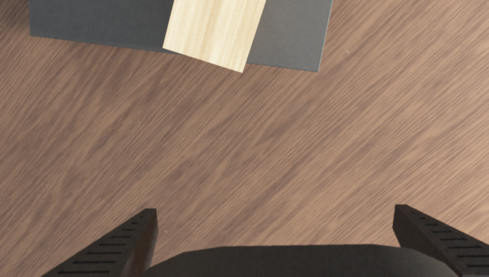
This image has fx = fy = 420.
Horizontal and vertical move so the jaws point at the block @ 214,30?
Left: 0.028 m; up: 0.047 m

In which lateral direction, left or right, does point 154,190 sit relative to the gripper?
Left

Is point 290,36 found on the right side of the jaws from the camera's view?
Yes

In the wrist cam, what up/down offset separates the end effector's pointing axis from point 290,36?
Up: 0.037 m

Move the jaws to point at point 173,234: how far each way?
Left: 0.082 m; down: 0.171 m

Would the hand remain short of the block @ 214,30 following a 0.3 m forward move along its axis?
No

